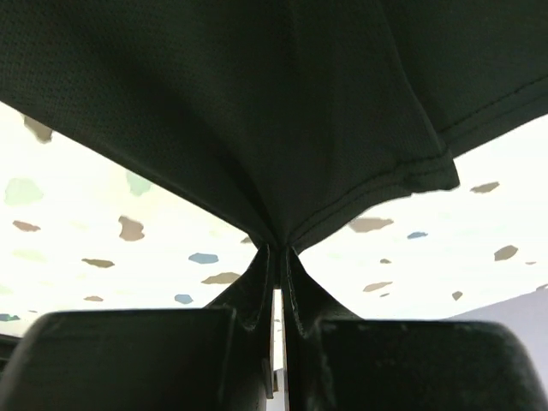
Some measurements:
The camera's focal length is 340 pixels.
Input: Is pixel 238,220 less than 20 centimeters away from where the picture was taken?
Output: yes
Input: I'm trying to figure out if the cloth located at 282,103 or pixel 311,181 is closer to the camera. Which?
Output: the cloth located at 282,103
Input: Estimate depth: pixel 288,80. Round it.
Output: 10 centimeters
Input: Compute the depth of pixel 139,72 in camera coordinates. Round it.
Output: 10 centimeters
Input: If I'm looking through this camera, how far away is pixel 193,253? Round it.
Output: 17 centimeters
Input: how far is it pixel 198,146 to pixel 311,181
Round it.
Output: 5 centimeters
